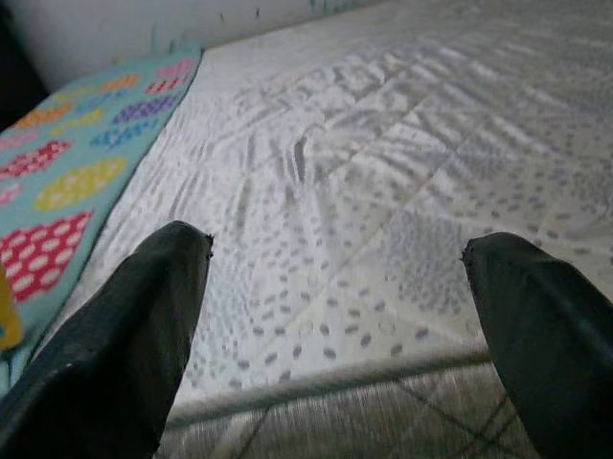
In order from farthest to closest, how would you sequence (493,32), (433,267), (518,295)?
(493,32), (433,267), (518,295)

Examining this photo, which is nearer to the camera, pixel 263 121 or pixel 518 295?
pixel 518 295

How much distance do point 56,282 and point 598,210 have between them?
17.40 inches

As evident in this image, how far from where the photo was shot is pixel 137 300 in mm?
64

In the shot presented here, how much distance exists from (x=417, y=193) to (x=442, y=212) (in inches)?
1.41

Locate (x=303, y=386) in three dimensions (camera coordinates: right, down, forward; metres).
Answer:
(-0.002, 0.086, 0.211)

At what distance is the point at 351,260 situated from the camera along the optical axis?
0.926ft

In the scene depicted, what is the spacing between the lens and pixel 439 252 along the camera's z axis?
26.6 cm

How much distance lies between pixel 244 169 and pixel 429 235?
24.6 cm

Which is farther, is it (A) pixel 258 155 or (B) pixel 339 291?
(A) pixel 258 155

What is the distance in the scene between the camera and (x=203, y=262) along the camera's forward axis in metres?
0.099

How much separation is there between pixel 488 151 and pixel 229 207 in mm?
251

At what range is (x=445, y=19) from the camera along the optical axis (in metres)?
0.841

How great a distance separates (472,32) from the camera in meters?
0.702

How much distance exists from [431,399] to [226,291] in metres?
0.159

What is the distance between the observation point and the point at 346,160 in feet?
1.350

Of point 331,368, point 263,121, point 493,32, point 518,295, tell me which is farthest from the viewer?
point 493,32

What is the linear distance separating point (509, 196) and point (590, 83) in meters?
0.236

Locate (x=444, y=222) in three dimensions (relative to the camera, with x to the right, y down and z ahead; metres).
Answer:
(0.103, -0.004, 0.292)

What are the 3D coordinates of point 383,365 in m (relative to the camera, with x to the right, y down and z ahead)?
(0.041, 0.074, 0.209)

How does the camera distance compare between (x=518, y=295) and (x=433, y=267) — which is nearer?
(x=518, y=295)

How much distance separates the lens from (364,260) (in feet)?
0.914

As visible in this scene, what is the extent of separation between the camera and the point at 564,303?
6.6cm
